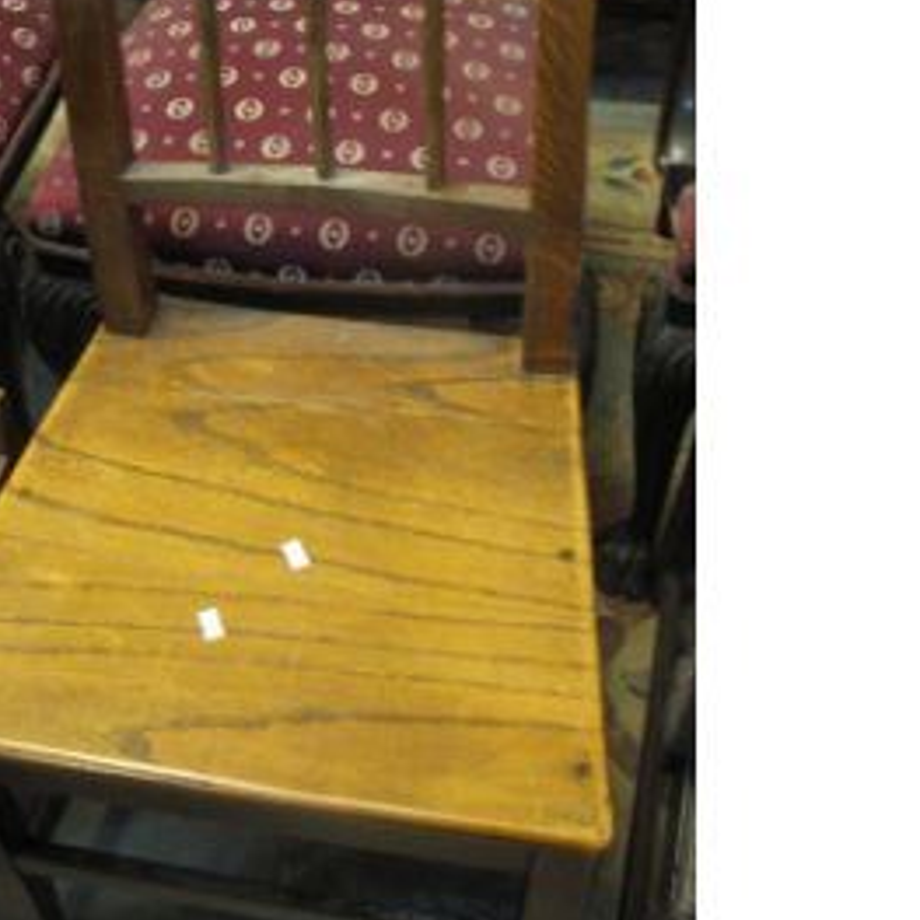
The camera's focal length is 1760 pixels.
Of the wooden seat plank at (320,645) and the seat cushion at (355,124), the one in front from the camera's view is the wooden seat plank.
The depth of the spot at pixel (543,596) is 1.19 m.
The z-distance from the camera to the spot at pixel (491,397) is 1.33 m.
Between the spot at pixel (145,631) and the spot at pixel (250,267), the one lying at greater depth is the spot at pixel (250,267).
